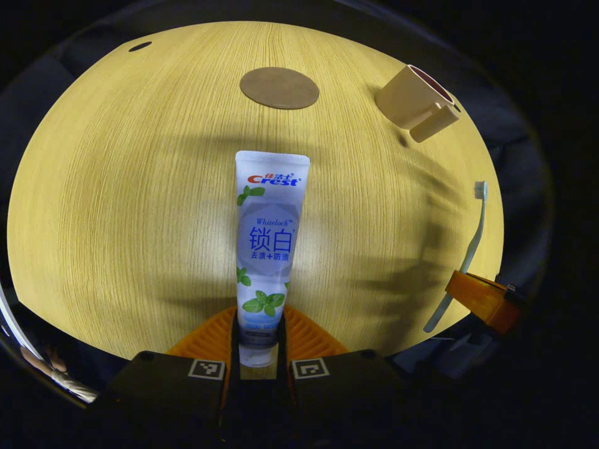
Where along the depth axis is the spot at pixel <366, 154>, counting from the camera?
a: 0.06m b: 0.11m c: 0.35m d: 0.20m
d
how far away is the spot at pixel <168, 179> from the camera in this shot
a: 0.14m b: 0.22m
a
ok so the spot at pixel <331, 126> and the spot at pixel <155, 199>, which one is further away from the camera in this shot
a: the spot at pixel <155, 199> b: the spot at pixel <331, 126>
b
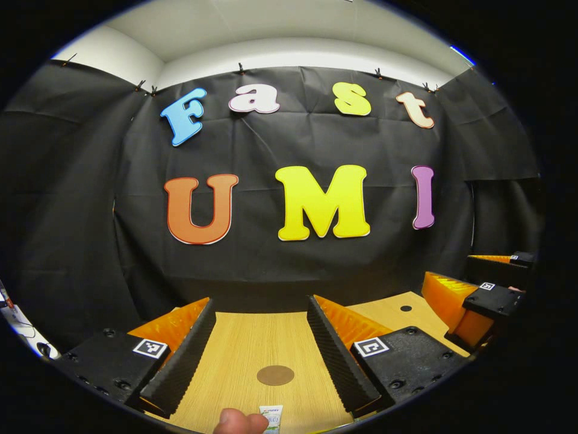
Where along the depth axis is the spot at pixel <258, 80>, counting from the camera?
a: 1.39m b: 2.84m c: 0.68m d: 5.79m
c
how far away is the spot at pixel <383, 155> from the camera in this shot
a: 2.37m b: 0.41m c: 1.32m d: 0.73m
d
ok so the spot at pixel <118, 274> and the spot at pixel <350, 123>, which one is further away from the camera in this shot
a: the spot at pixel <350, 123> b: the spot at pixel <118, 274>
a
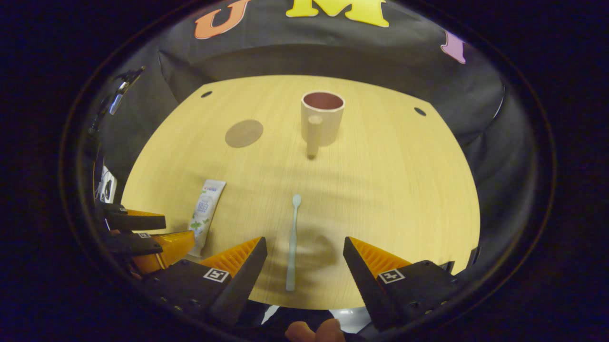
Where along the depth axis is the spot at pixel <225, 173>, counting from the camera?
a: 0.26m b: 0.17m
a
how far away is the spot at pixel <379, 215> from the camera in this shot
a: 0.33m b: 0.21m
b
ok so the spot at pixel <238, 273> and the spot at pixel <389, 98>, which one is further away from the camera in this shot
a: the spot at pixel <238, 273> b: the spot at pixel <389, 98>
b
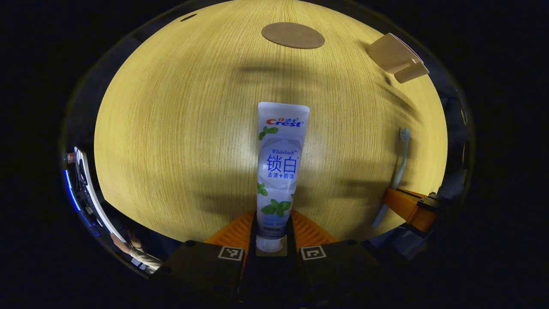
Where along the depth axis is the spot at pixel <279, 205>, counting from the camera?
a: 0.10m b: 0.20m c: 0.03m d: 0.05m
a
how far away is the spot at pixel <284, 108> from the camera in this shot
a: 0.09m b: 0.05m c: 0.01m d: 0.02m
a
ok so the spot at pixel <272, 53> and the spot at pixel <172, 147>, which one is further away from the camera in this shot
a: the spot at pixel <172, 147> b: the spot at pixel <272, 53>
a
